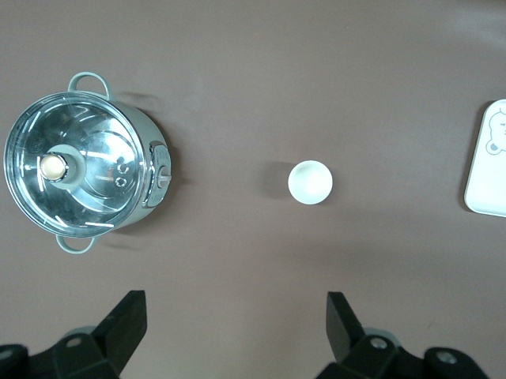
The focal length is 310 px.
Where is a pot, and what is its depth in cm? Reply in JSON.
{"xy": [111, 185], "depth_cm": 59.0}
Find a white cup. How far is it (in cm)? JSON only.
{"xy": [310, 179], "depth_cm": 55.4}
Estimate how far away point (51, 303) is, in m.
0.676
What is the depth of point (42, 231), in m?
0.659
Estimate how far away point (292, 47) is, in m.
0.595
